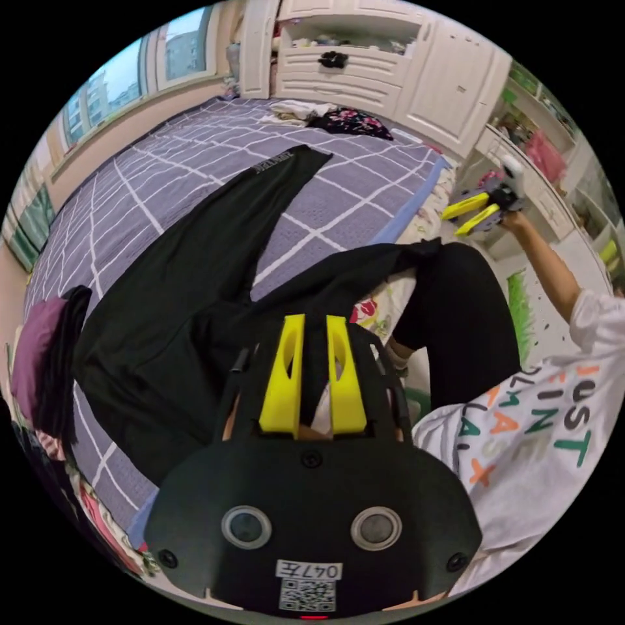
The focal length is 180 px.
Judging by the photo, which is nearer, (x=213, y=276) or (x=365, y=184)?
(x=213, y=276)

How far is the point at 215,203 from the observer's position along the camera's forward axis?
29.4cm

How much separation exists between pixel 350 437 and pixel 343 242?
0.939 feet

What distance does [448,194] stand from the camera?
48.7 cm

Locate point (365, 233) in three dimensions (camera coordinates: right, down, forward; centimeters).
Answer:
(9.4, -15.1, 30.6)

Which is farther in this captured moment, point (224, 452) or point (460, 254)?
point (460, 254)

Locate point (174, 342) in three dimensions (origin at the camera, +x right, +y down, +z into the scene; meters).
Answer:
(-0.168, 0.032, 0.182)

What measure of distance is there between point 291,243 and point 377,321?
0.177 m

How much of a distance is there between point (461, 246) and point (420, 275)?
9.1 cm

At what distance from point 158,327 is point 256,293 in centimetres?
14.5

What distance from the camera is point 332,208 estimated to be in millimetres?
326

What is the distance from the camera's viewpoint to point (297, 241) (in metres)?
0.278

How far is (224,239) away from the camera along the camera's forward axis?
260mm

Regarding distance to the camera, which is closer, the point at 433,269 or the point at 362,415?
the point at 362,415

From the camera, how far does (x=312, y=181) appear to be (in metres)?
0.361

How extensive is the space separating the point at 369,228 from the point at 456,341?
252mm

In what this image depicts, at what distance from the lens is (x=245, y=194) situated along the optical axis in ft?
1.033

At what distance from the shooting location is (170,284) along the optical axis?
217 mm

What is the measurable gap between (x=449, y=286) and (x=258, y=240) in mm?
310

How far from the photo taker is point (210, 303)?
0.696 feet

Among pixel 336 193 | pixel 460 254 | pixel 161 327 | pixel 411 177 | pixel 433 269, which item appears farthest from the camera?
pixel 411 177

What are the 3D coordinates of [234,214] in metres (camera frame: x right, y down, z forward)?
(-0.146, -0.185, 0.285)

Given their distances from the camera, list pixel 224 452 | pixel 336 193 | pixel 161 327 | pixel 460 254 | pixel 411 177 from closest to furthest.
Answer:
pixel 224 452 → pixel 161 327 → pixel 460 254 → pixel 336 193 → pixel 411 177
